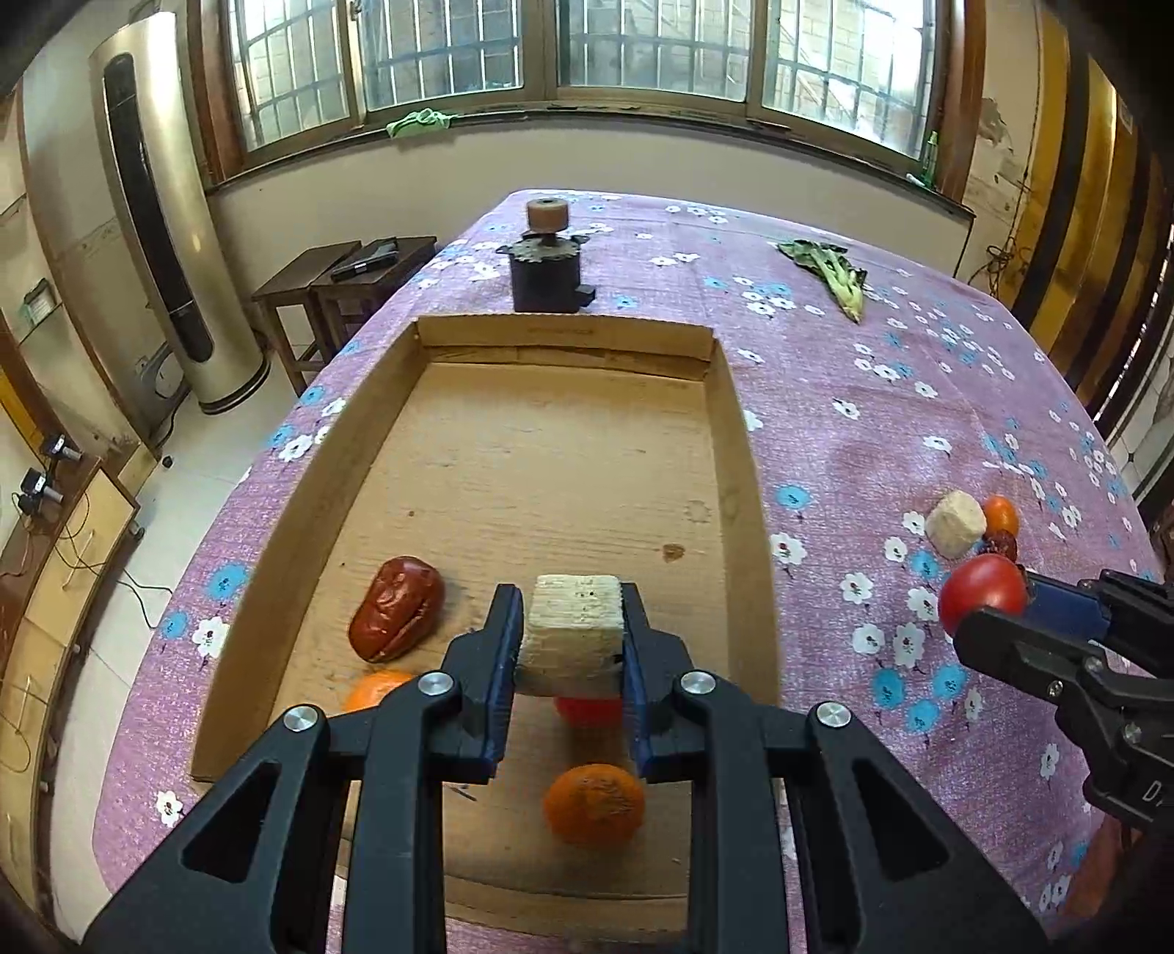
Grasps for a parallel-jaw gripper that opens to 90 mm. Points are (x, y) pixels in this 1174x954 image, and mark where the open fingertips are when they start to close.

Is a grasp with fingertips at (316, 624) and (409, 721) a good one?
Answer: No

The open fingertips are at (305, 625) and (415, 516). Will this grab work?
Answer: No

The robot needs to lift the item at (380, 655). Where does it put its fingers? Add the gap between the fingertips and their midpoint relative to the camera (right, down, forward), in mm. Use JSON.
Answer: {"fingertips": [[339, 619], [476, 619]], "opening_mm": 63, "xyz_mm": [-68, 58, 176]}

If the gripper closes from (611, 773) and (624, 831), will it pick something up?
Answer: No

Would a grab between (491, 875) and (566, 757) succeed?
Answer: No

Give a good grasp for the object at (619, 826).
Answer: [[553, 866], [629, 743]]

